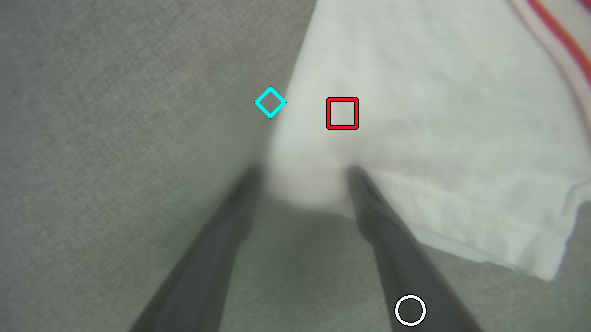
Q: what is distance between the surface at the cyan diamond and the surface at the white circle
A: about 73 mm
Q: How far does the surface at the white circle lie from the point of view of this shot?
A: about 54 mm
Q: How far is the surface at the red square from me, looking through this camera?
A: about 87 mm
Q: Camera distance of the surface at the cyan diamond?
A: about 80 mm
